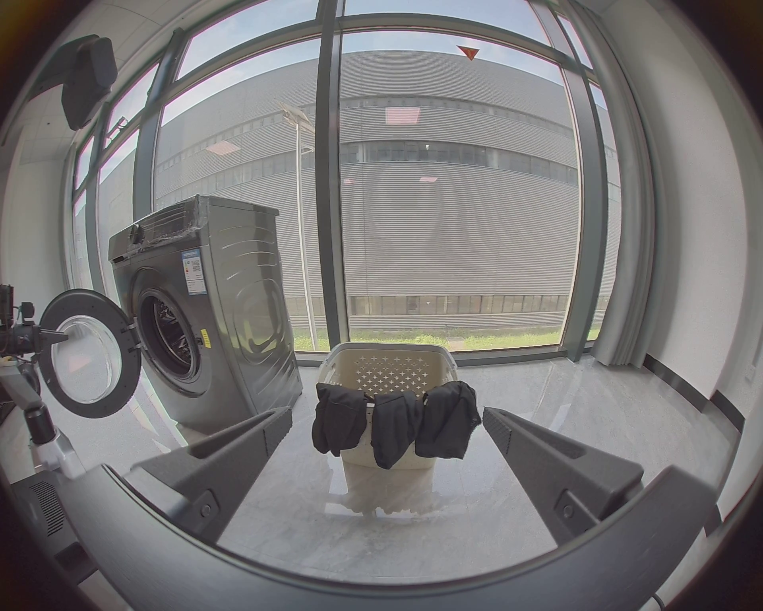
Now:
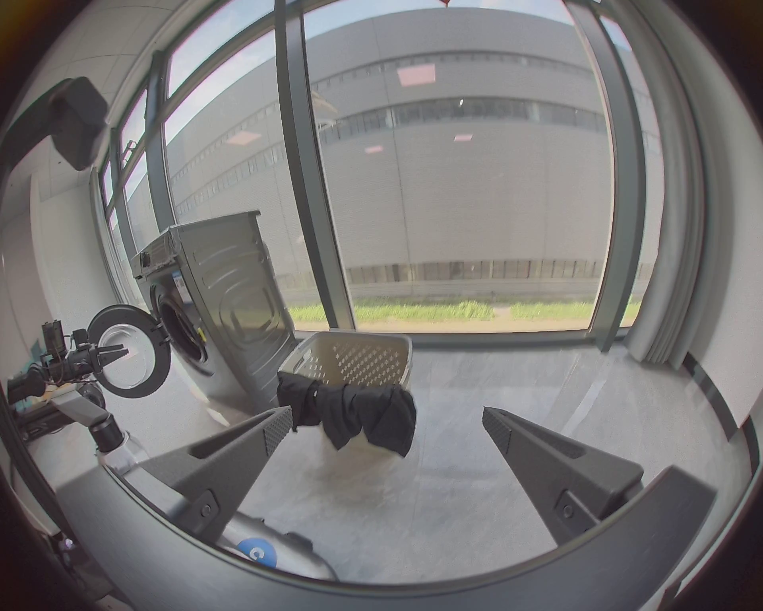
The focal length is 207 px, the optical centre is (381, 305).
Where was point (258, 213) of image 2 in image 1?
[276, 212]
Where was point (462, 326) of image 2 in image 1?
[456, 346]
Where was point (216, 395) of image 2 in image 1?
[196, 422]
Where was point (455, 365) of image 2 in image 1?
hidden
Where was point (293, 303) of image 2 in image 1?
hidden
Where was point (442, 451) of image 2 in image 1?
[472, 455]
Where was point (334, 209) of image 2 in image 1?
[346, 225]
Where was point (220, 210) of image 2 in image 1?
hidden
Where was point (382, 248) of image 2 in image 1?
[390, 269]
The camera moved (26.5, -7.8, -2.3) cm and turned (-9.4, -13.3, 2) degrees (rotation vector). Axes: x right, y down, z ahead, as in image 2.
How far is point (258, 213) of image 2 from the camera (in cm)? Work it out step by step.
Same point in image 1: (276, 212)
Lens distortion: too large to triangulate
Estimated depth ≈ 75.0 cm
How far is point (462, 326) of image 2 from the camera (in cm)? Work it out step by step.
Same point in image 1: (456, 346)
Lens distortion: small
Corrected for the turn = (456, 346) rotated by (9.4, 13.3, -2) degrees = (515, 310)
Shift in x = 515 − 462 = 53 px
Pixels from centre = 515 − 381 = 134 px
Depth = (focal length × move right − pixels from centre × move ahead) / shift = (207 × 26.5 − 134 × (-2.3)) / 53 = (5485.5 − (-308.2)) / 53 = 5793.7 / 53 = 109.3 cm
